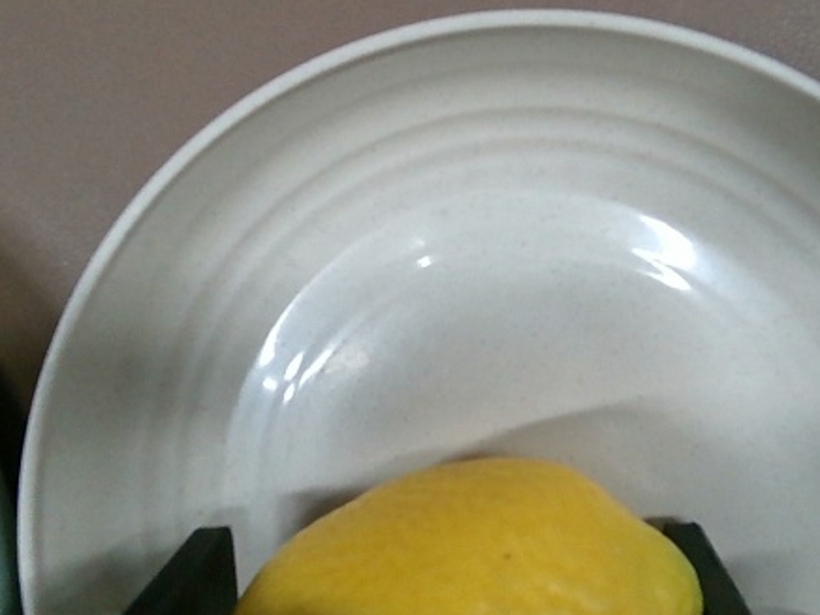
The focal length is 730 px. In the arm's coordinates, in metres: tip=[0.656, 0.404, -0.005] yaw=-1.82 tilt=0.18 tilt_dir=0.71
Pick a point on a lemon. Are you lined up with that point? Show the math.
Lemon: pixel (480, 587)
Where the gripper would land: (451, 535)
Gap right in the picture: about 0.015 m
Gap up in the picture: about 0.014 m (measured in the arm's xy plane; from this camera angle, the point appears below the landing spot)
Picture right, in the arm's axes = (cos(yaw), sin(yaw)) = (cos(-1.82), sin(-1.82)) = (-0.247, -0.969)
Picture up, in the arm's axes = (-sin(yaw), cos(yaw)) = (0.969, -0.247)
Move = gap right * picture right + gap up * picture up = 0.015 * (-0.247, -0.969) + 0.014 * (0.969, -0.247) = (0.010, -0.018) m
Target = tip + move = (0.656, 0.404) + (0.010, -0.018) = (0.666, 0.386) m
Distance to move = sqrt(0.010^2 + (-0.018)^2) = 0.021 m
Lined up (within 0.02 m)? 0.021 >= 0.02, so no
